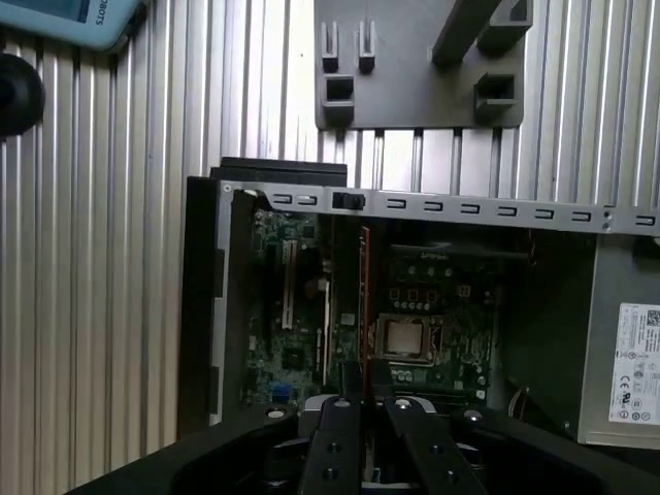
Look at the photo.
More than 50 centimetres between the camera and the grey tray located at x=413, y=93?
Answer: No
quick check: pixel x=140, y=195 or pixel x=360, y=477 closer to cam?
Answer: Going with pixel x=360, y=477.
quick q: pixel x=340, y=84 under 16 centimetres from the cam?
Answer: No
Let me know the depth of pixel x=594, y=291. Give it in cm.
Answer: Depth: 25.9 centimetres.
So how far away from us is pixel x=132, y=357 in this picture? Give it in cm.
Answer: Approximately 43.3 centimetres.
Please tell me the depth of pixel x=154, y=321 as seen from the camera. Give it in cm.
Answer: The depth is 43.0 centimetres.
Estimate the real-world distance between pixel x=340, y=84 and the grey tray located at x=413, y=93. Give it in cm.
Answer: Roughly 7.7 centimetres in a straight line.
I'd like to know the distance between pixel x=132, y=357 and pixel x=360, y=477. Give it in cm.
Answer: About 41.7 centimetres.
